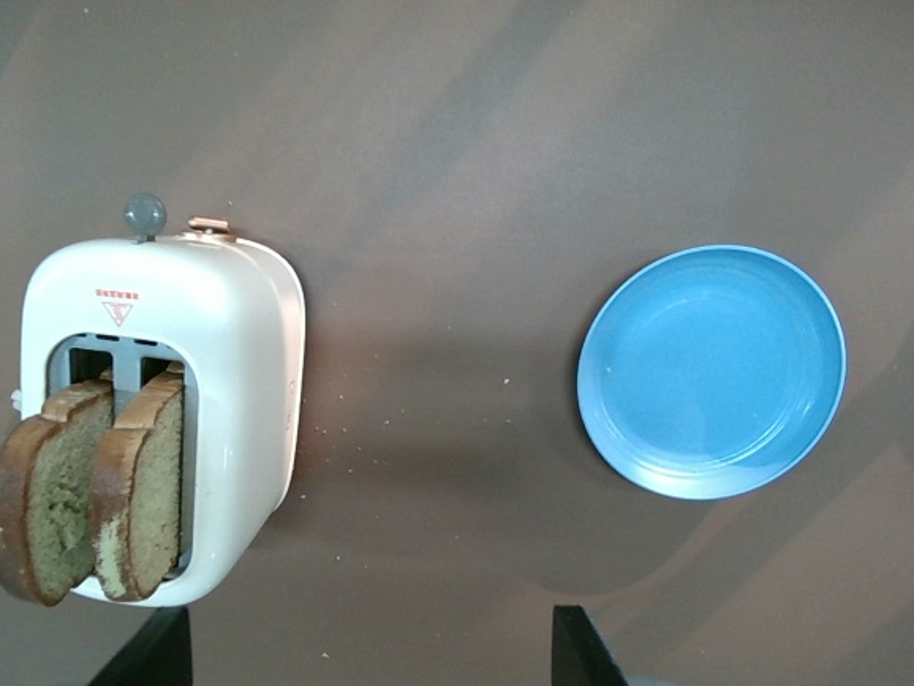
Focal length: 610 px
In the frame, is the outer slice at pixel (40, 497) to the right or to the left of the blue plate at pixel (712, 372)? Left
To reach the blue plate at pixel (712, 372), does the toaster need to go left or right, judging by the image? Right
Does forward motion of 150 mm put the gripper's fingertips on the far side of the point level with the blue plate at pixel (712, 372)? Write 1 for yes and 0 for no. 0
Considering only the image's vertical axis, to reach the outer slice, which way does the blue plate at pixel (712, 372) need to move? Down
The outer slice stays put; to reach it, must the blue plate at pixel (712, 372) move farther from the camera or closer to it? Closer
With the toaster as the fixed target, is the outer slice moved down or up in the image? Up
Is 100 mm forward too short, in the sense that the gripper's fingertips would stop short of the toaster? Write 1 for yes and 0 for no. 1
